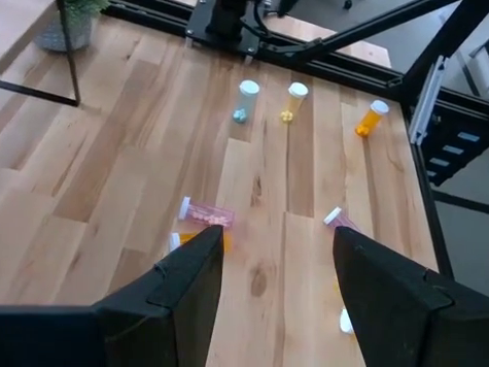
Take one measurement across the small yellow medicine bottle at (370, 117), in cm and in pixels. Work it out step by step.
Physical span ≈ 6.4 cm
Edge pixels: (356, 133), (384, 103)
Span in the image = sqrt((384 - 356)^2 + (133 - 103)^2) = 41 px
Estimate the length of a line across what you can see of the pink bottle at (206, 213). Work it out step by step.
Physical span ≈ 6.6 cm
Edge pixels: (180, 207), (233, 220)
Span in the image = sqrt((233 - 180)^2 + (220 - 207)^2) = 55 px
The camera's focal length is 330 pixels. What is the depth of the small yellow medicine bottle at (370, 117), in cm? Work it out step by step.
Distance from the camera = focal length * physical span / span in the image = 330 * 6.4 / 41 = 51.5 cm
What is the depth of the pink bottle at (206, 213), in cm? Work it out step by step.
Distance from the camera = focal length * physical span / span in the image = 330 * 6.6 / 55 = 39.6 cm
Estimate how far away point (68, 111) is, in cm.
43.4
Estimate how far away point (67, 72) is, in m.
0.469
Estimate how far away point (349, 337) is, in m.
0.373
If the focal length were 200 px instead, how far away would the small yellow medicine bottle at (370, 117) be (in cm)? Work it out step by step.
Distance from the camera = focal length * physical span / span in the image = 200 * 6.4 / 41 = 31.2 cm
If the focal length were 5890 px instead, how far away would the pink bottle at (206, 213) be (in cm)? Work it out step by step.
Distance from the camera = focal length * physical span / span in the image = 5890 * 6.6 / 55 = 706.8 cm
